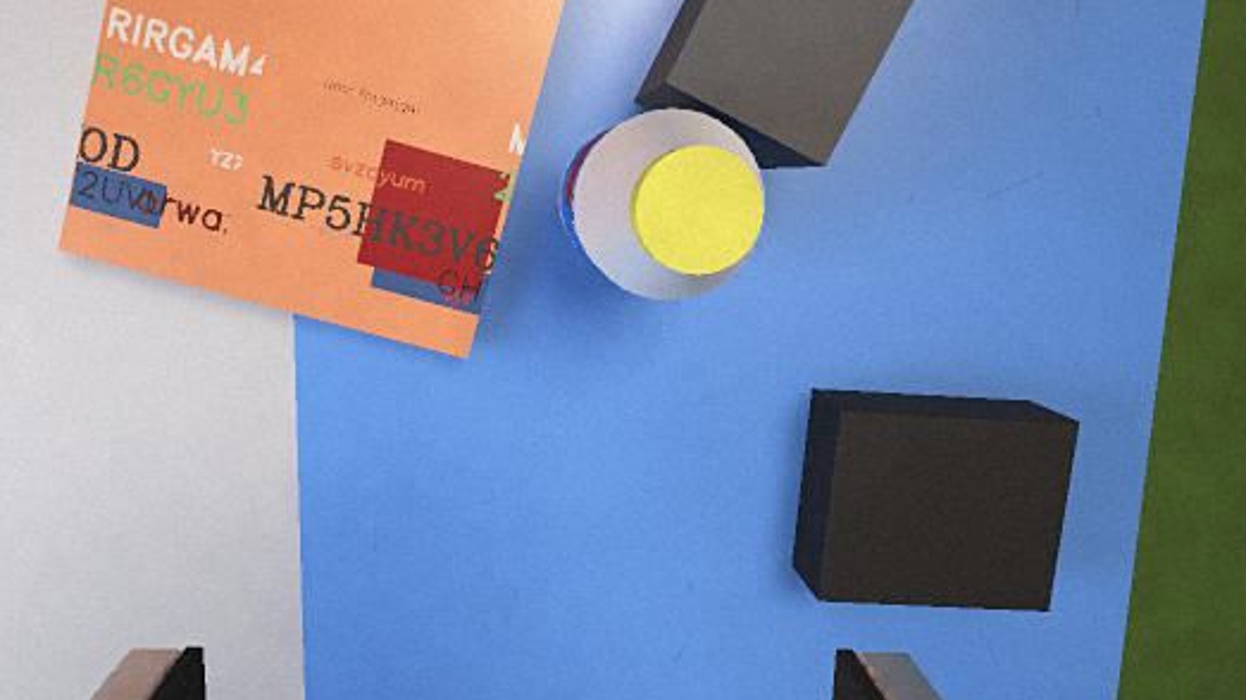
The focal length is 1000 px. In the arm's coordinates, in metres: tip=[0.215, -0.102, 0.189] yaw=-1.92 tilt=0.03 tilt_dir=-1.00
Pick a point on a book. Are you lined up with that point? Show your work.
Book: pixel (332, 44)
Going straight down, the gripper lands at: (512, 359)
Gap right in the image ≈ -0.062 m
Gap up in the image ≈ 0.112 m
Image right, in the arm's axes = (cos(yaw), sin(yaw)) = (cos(-1.92), sin(-1.92)) = (-0.342, -0.940)
Image up, in the arm's axes = (-sin(yaw), cos(yaw)) = (0.940, -0.342)
Move = gap right × image right + gap up × image up = -0.062 × (-0.342, -0.940) + 0.112 × (0.940, -0.342) = (0.126, 0.020) m
New position = tip + move = (0.215, -0.102) + (0.126, 0.020) = (0.341, -0.082) m
Distance to move = √(0.126² + 0.020²) = 0.128 m
Lined up (within 0.02 m)? 0.128 ≥ 0.02, so no
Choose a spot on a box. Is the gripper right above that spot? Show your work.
Box: pixel (932, 501)
Going straight down, the gripper lands at: (512, 359)
Gap right in the image ≈ 0.150 m
Gap up in the image ≈ -0.043 m
Image right, in the arm's axes = (cos(yaw), sin(yaw)) = (cos(-1.92), sin(-1.92)) = (-0.342, -0.940)
Image up, in the arm's axes = (-sin(yaw), cos(yaw)) = (0.940, -0.342)
Move = gap right × image right + gap up × image up = 0.150 × (-0.342, -0.940) + (-0.043) × (0.940, -0.342) = (-0.092, -0.126) m
New position = tip + move = (0.215, -0.102) + (-0.092, -0.126) = (0.123, -0.228) m
Distance to move = √((-0.092)² + (-0.126)²) = 0.156 m
Lined up (within 0.02 m)? 0.156 ≥ 0.02, so no
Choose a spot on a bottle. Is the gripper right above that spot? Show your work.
Bottle: pixel (668, 205)
Going straight down, the gripper lands at: (512, 359)
Gap right in the image ≈ 0.035 m
Gap up in the image ≈ 0.062 m
Image right, in the arm's axes = (cos(yaw), sin(yaw)) = (cos(-1.92), sin(-1.92)) = (-0.342, -0.940)
Image up, in the arm's axes = (-sin(yaw), cos(yaw)) = (0.940, -0.342)
Move = gap right × image right + gap up × image up = 0.035 × (-0.342, -0.940) + 0.062 × (0.940, -0.342) = (0.046, -0.054) m
New position = tip + move = (0.215, -0.102) + (0.046, -0.054) = (0.261, -0.156) m
Distance to move = √(0.046² + (-0.054)²) = 0.071 m
Lined up (within 0.02 m)? 0.071 ≥ 0.02, so no
